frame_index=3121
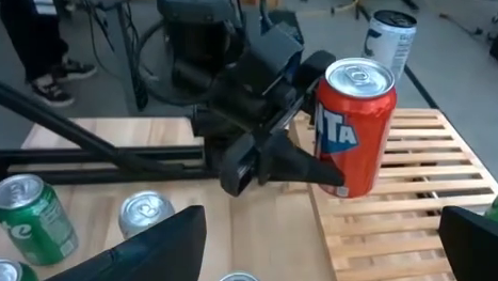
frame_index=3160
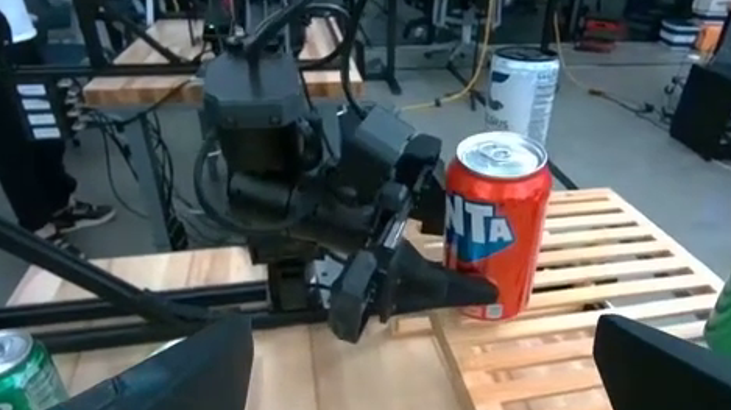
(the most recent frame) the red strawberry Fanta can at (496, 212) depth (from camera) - 12 inches
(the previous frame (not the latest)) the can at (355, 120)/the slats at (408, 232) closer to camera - the can
